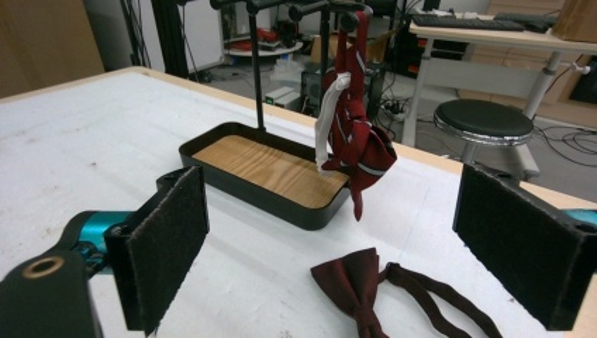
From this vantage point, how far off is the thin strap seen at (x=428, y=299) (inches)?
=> About 9.0in.
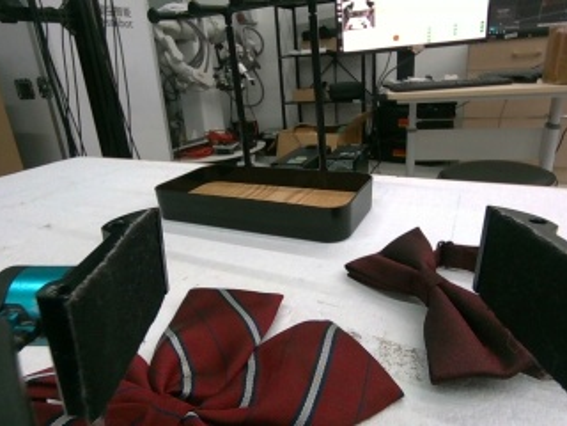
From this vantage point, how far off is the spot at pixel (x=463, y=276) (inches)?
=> About 9.5in.
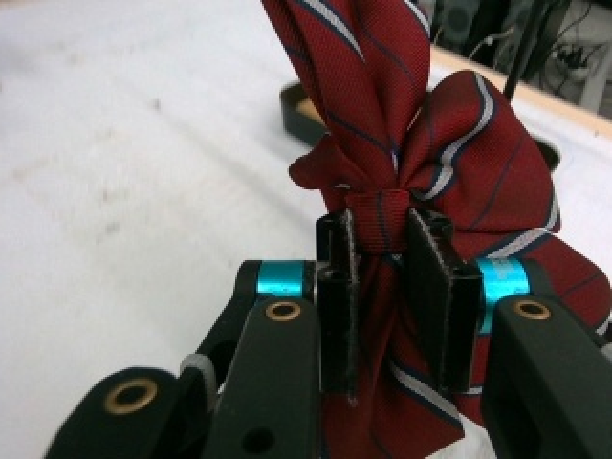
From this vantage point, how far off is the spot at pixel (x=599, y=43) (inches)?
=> About 72.4in.
